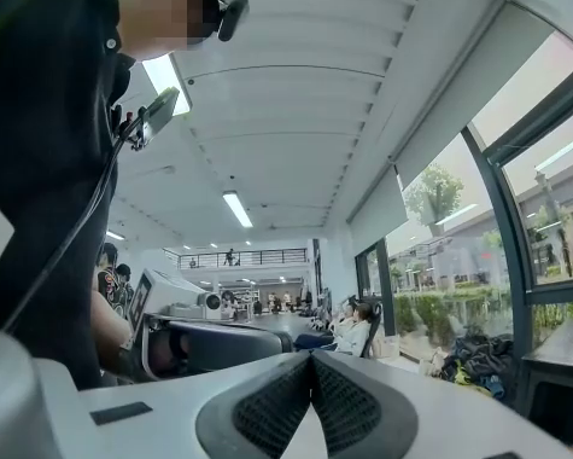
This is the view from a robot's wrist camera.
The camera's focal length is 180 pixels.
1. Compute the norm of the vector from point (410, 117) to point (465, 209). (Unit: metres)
0.9 m
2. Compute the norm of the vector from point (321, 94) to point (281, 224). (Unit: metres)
2.7 m
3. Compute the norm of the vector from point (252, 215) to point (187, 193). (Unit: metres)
1.2 m
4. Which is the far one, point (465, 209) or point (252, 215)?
point (252, 215)
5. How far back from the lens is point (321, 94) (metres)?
1.5 m
